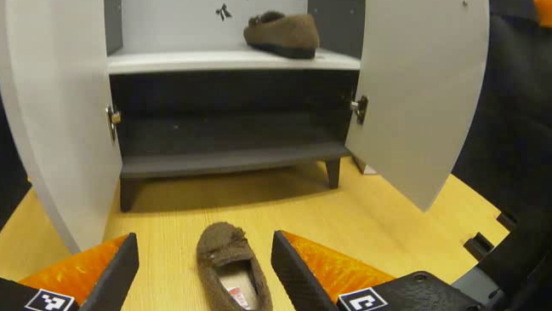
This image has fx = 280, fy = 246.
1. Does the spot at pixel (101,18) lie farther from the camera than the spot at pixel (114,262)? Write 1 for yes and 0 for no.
1
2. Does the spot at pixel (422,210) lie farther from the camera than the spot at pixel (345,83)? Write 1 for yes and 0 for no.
0
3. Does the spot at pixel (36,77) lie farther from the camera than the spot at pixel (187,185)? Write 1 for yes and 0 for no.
0
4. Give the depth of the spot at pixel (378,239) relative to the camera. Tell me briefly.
It's roughly 45.3 centimeters from the lens.
